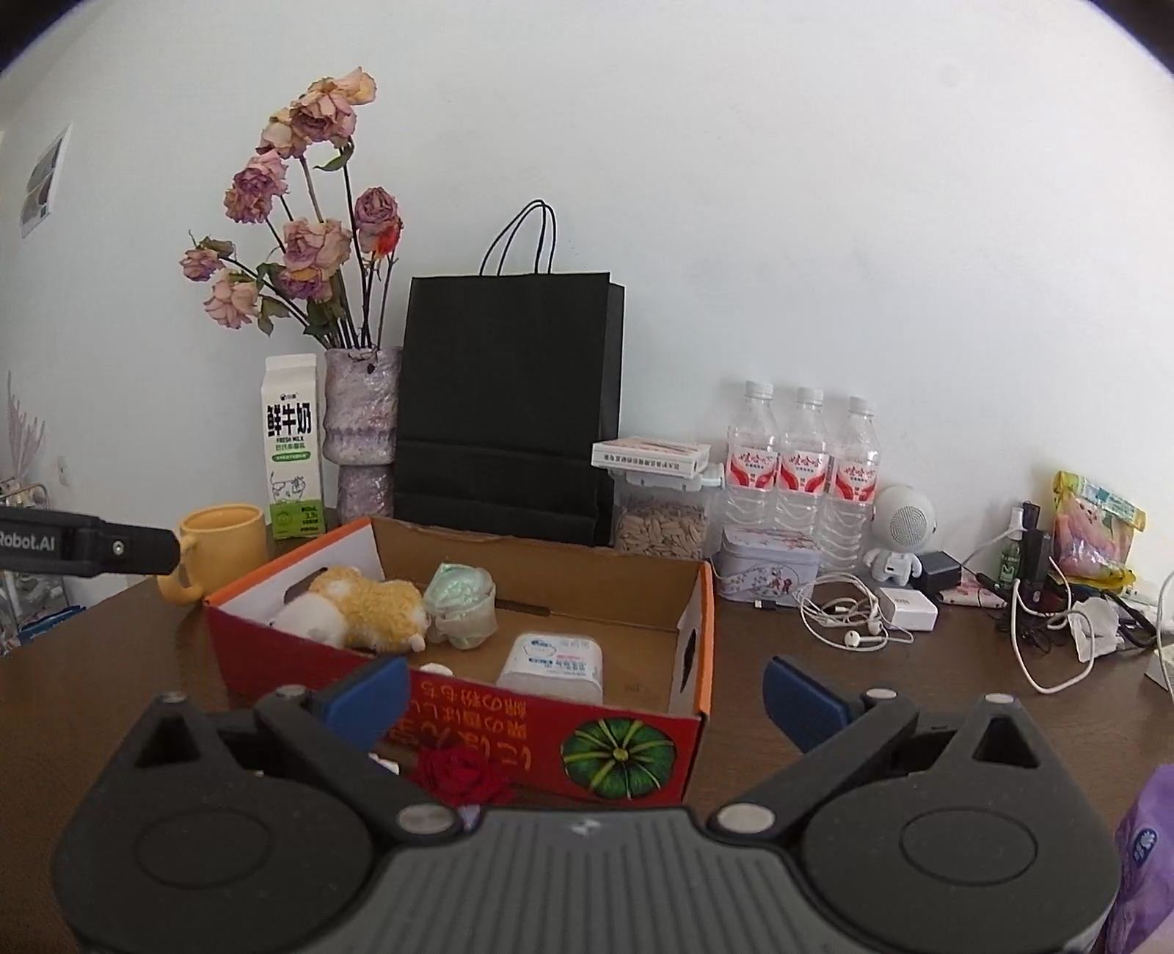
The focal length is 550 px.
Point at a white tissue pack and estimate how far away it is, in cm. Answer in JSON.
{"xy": [553, 663], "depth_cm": 33.7}
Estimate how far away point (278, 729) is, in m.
0.071
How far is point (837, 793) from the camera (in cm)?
6.1
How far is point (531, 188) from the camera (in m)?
0.616
